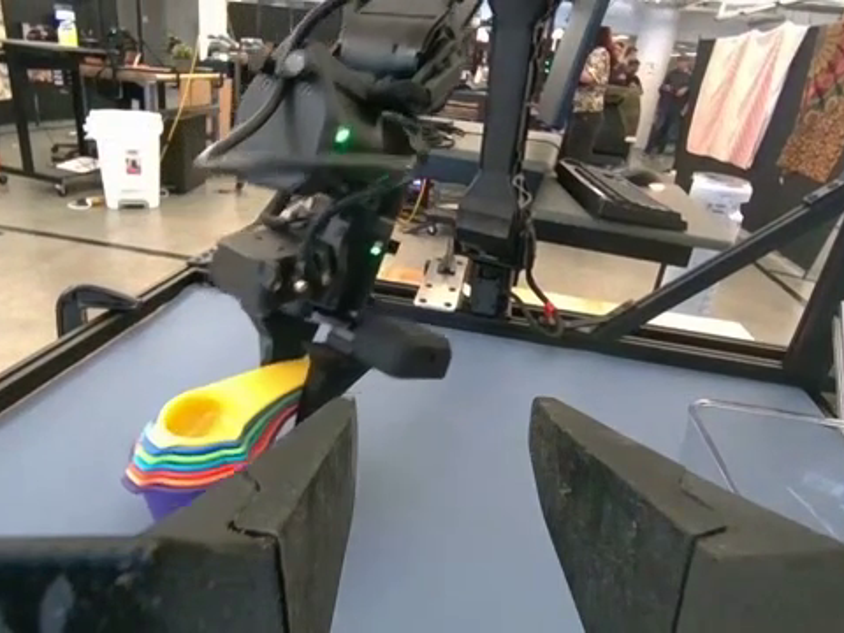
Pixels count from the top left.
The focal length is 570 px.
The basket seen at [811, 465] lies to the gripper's right.
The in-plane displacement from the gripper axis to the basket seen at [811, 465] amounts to 30.3 centimeters right and 19.0 centimeters down.
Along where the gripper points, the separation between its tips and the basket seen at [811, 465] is 26.6 centimeters.
